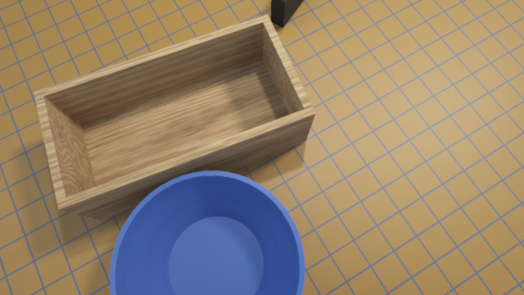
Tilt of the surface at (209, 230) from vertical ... 90 deg
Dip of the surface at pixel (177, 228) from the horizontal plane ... 55 deg
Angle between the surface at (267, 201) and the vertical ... 23 deg
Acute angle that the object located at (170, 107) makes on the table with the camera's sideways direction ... 22 deg
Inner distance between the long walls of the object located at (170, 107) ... 89 millimeters
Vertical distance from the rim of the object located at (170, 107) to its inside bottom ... 60 millimeters
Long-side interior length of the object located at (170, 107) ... 192 millimeters
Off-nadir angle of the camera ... 18 deg
